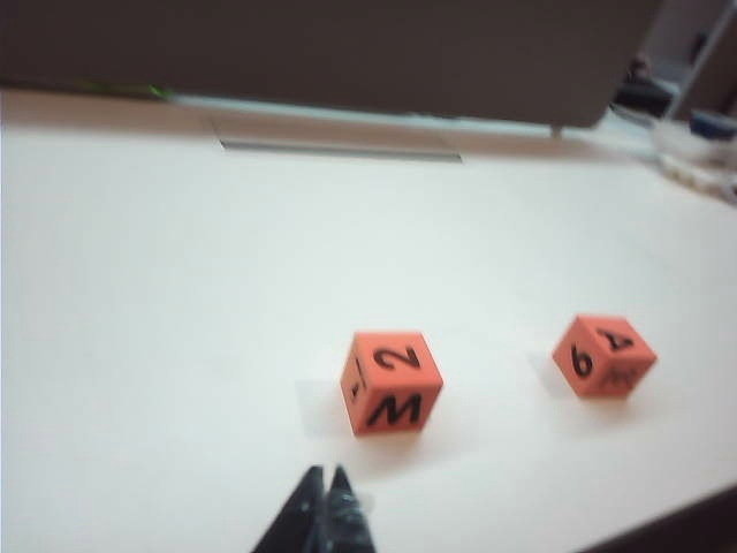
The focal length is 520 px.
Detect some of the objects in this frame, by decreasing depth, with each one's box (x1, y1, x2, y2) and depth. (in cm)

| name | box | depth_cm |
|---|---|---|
| red cube | [553, 315, 656, 396] | 42.2 |
| red cube | [341, 332, 443, 435] | 33.0 |

